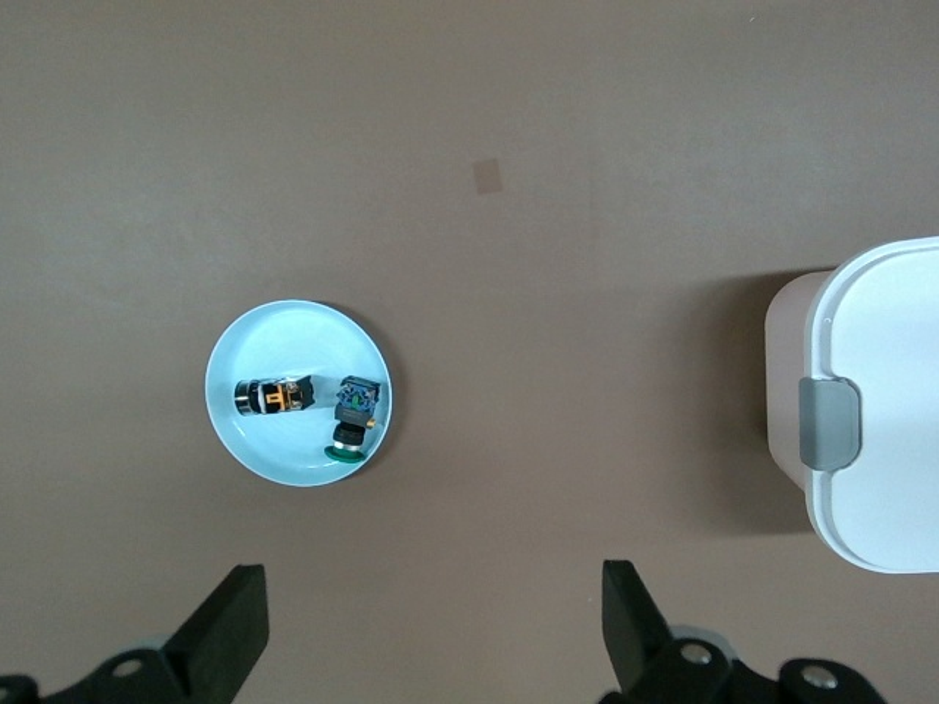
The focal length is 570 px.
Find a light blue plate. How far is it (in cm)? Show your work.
Pixel: (285, 338)
Endpoints: (206, 393), (391, 393)
Apparent size = 391 - 206 = 185 px
True size ≈ 18.4 cm
Distance from the camera = focal length × true size / apparent size = 570 × 18.4 / 185 = 56.7 cm
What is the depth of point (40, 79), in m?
0.537
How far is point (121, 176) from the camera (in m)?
0.546
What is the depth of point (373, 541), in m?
0.586
